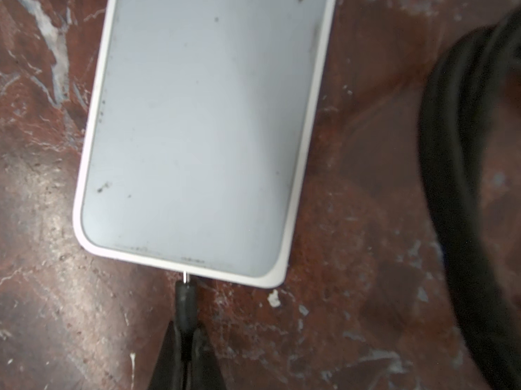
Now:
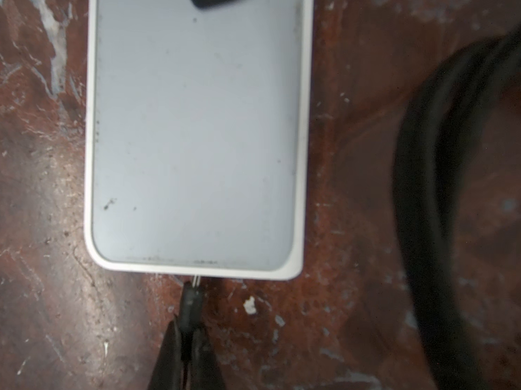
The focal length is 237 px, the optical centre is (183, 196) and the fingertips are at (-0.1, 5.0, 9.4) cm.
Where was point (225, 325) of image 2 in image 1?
[251, 321]
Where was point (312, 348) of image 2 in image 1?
[336, 332]
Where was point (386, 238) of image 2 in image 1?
[395, 220]
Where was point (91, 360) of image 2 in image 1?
[119, 375]
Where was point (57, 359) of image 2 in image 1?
[82, 378]
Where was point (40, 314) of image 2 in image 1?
[60, 334]
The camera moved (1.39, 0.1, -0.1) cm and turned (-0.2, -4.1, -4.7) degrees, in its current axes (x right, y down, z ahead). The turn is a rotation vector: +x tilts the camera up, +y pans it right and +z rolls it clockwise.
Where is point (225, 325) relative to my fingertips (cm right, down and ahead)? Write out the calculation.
In image 1: (251, 321)
Lens distortion: small
Corrected for the turn = (251, 321) rotated by (0.2, 4.1, 4.7) degrees = (259, 329)
Disparity in x = 259 - 225 = 34 px
Pixels from centre = 259 - 183 = 76 px
Depth = (focal length × move right - pixels from centre × move ahead) / disparity = (237 × 1.39 - 76 × (-0.1)) / 34 = (329.43 - (-7.6)) / 34 = 337.03 / 34 = 9.9 cm
Right of the camera ≈ 1.8 cm
Down from the camera ≈ 5.1 cm
Offset = (right, down, depth) - fingertips = (1.8, 5.1, 9.9) - (-0.1, 5.0, 9.4) = (1.9, 0.1, 0.5) cm
If I closed now, would that point be between the fingertips? yes
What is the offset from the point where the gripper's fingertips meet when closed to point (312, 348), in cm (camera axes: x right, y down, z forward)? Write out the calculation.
In image 1: (336, 332)
Lens distortion: small
Corrected for the turn = (336, 332) rotated by (0.2, 4.1, 4.7) degrees = (348, 351)
Disparity in x = 348 - 312 = 36 px
Pixels from centre = 348 - 183 = 165 px
Depth = (focal length × move right - pixels from centre × move ahead) / disparity = (237 × 1.39 - 165 × (-0.1)) / 36 = (329.43 - (-16.5)) / 36 = 345.93 / 36 = 9.6 cm
Right of the camera ≈ 5.3 cm
Down from the camera ≈ 5.8 cm
Offset = (right, down, depth) - fingertips = (5.3, 5.8, 9.6) - (-0.1, 5.0, 9.4) = (5.4, 0.8, 0.2) cm
If I closed now, would that point be between the fingertips? no
